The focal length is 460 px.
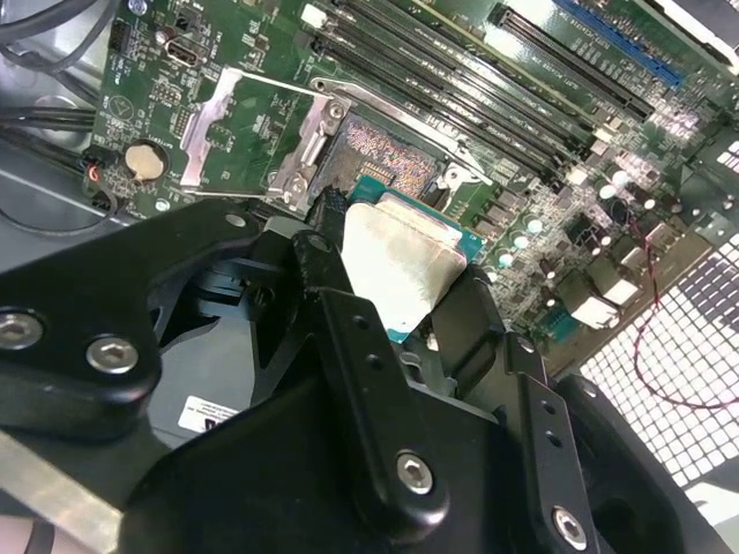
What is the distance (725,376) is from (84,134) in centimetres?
34.8

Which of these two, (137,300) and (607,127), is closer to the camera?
(137,300)

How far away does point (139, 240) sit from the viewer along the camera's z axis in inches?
3.23

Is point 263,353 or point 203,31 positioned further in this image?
point 203,31

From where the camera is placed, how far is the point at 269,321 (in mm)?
107

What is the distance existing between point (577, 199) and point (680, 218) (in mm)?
57

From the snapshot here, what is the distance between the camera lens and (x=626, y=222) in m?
0.245

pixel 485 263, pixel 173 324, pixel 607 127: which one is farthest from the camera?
pixel 485 263

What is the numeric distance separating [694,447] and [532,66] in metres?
0.189

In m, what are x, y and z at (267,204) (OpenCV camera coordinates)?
(-0.057, -0.040, 0.261)

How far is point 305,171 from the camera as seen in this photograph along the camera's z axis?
245 mm

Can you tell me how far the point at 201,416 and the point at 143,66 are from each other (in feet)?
0.554

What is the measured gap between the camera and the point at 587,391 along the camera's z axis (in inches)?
4.34

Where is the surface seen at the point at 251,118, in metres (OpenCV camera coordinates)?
(-0.059, -0.080, 0.234)

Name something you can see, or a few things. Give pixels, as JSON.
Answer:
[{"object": "thin silvery square cpu cover", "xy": [209, 121]}]

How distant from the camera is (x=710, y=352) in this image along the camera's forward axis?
0.212m

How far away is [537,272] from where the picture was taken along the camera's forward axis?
0.285 m

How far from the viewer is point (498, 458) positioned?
0.274ft
